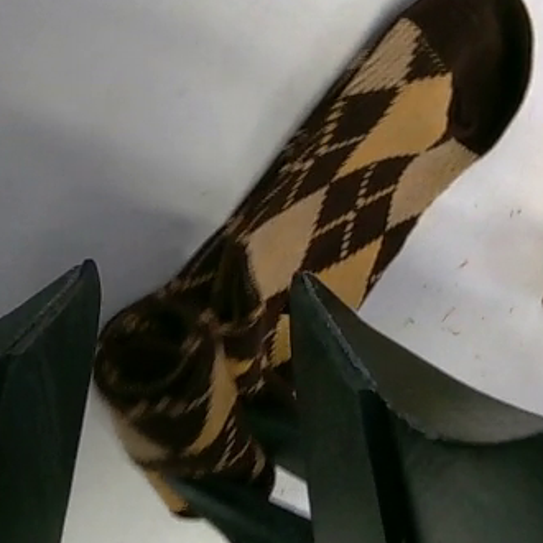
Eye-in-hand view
How far does the hand have to reach forward to get level with the brown-and-tan diamond sock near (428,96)? Round it. Approx. 8 cm.
how far left or right do the fingers have to go to be in line with the brown-and-tan diamond sock
Round it. Roughly 7 cm to the right.
